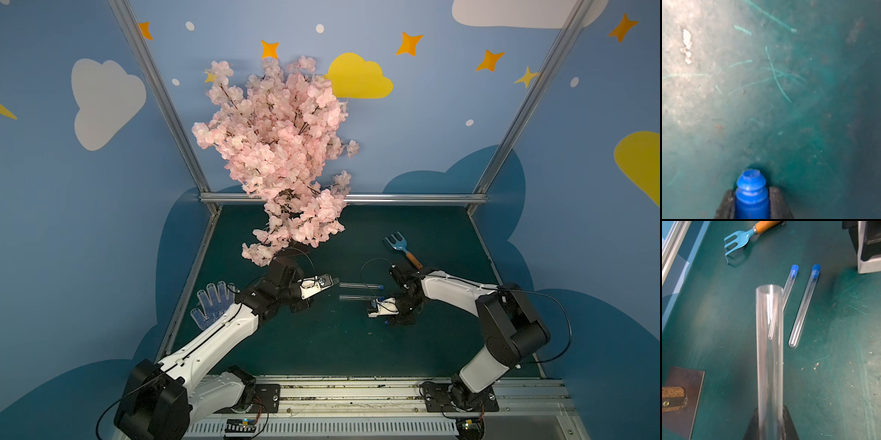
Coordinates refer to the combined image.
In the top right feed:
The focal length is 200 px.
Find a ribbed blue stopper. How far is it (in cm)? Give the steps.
Position in the image: (751, 211)
Opposite edges: (735, 203), (768, 200)
Size in the image = sqrt((768 - 735)^2 + (203 - 200)^2) = 33 px
Physical size: about 1.4 cm
Distance from the camera = focal length * physical size / size in the image = 200 * 1.4 / 33 = 8.5 cm
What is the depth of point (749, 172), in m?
0.09
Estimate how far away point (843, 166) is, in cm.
9.0
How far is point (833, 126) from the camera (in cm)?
8.8
